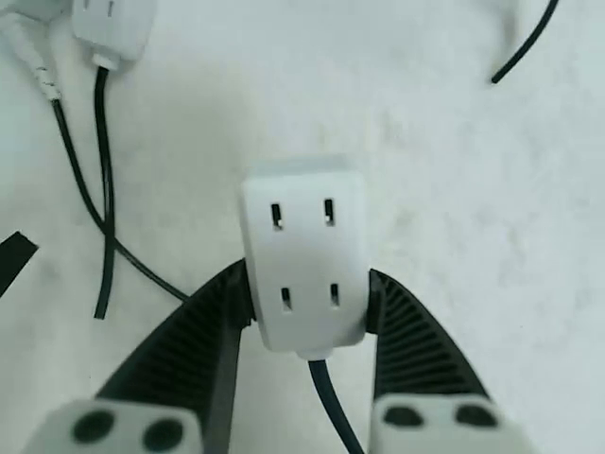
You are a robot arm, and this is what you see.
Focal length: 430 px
Relative to the camera, the white outlet block at (304, 256) sits at a depth of 11 cm.
As the crow flies, the white outlet block at (304, 256) to the spot at pixel (97, 222) is 17 cm.
From the viewpoint of this photo, the spot at pixel (97, 222) is 23 cm away.
